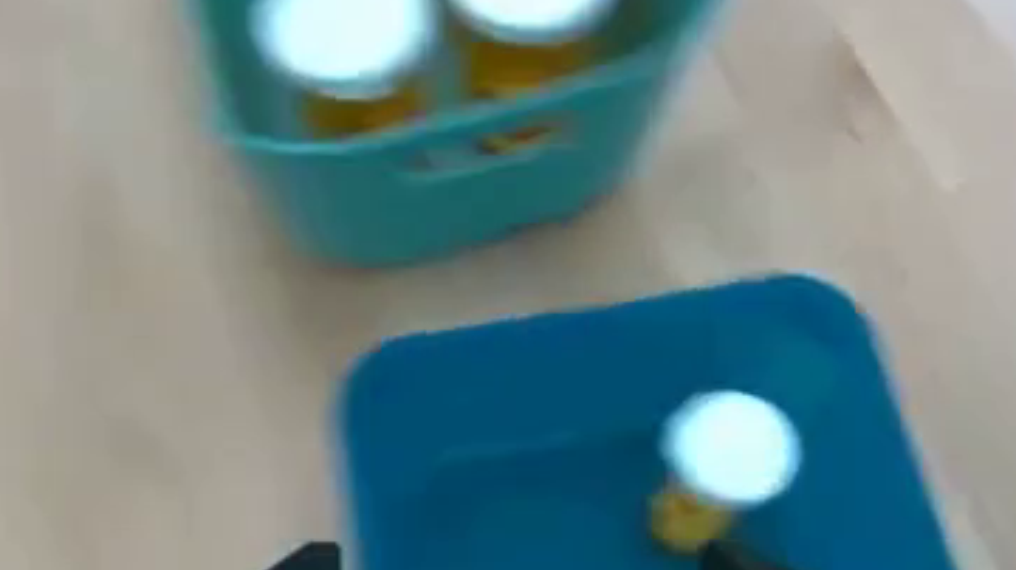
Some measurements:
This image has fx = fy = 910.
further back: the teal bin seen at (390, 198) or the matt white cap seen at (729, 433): The teal bin
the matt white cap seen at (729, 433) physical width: 2.9 cm
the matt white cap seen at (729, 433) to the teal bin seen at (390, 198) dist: 11.2 cm
